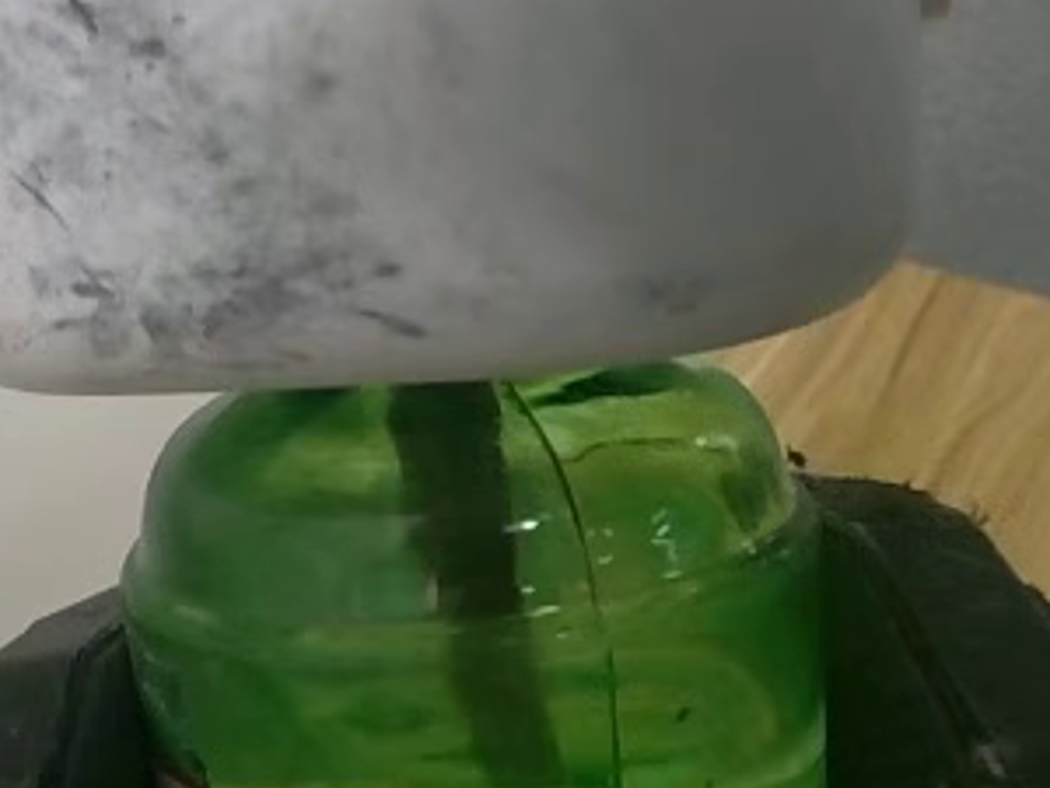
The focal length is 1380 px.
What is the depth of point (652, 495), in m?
0.08
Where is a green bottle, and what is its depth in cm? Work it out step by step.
Position in the image: (474, 642)
Edge pixels: (156, 738), (819, 691)
Size in the image = √((819 - 156)² + (738 - 691)²) = 665 px
Real size ≈ 3.9 cm
Distance from the camera = focal length × real size / size in the image = 1380 × 3.9 / 665 = 8.1 cm
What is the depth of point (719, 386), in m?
0.08
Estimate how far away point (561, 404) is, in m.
0.08
